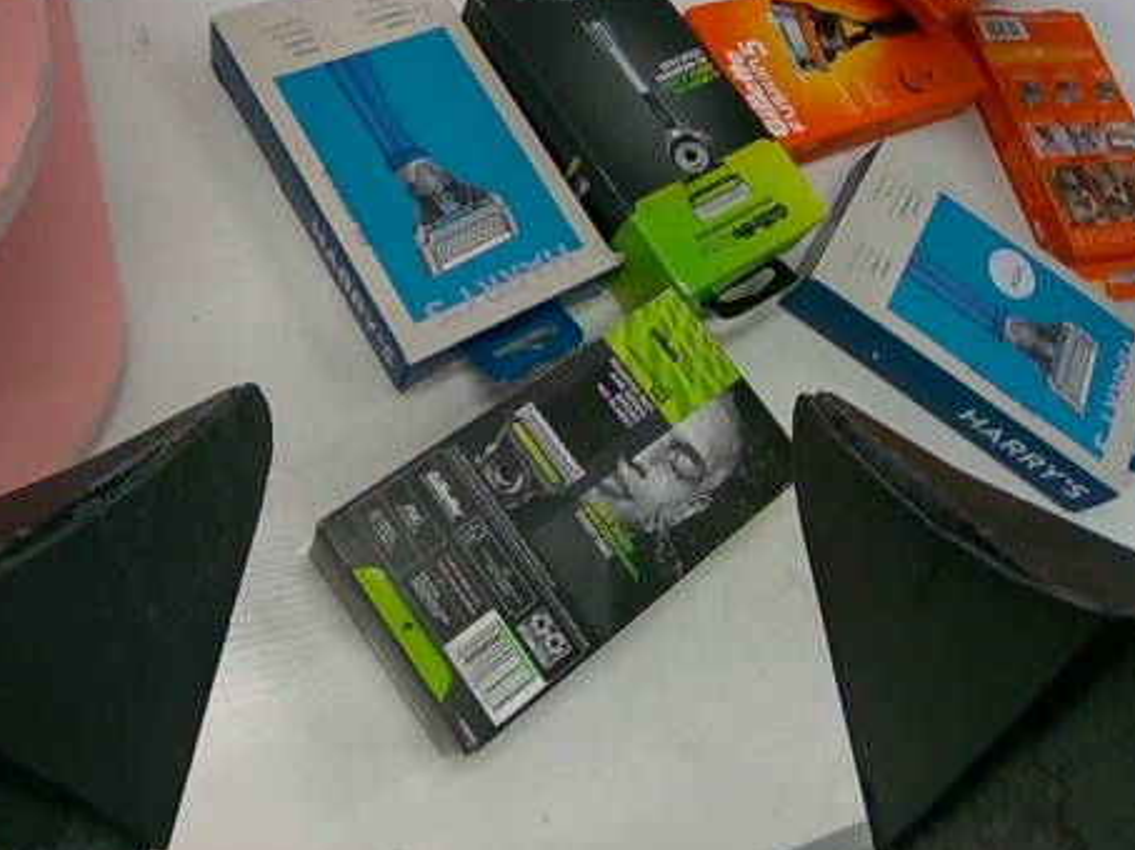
Is the orange cardboard razor box at (826, 58) neither right of the centre nor in the exact middle of the photo?
no
Using top-left origin pixel coordinates, which of the orange Gillette Fusion pack at (1081, 163) or the black-lime pack at (513, 546) has the minimum vertical coordinate?
the orange Gillette Fusion pack
If an outpainting tool extended the scene outward past the orange Gillette Fusion pack at (1081, 163), away from the black-lime pack at (513, 546), which border would grow, left or right?
right
Cropping away the upper part of the picture bit by bit, which of the black-lime pack at (513, 546) or the orange Gillette Fusion pack at (1081, 163) is the last to remain?
the black-lime pack
Would it be accurate to say the black-lime pack at (513, 546) is farther from the camera than the orange Gillette Fusion pack at (1081, 163)?
no
If x runs from the photo's left edge rightward, is the orange Gillette Fusion pack at (1081, 163)'s x minus the black-lime pack at (513, 546)'s x negative?
no
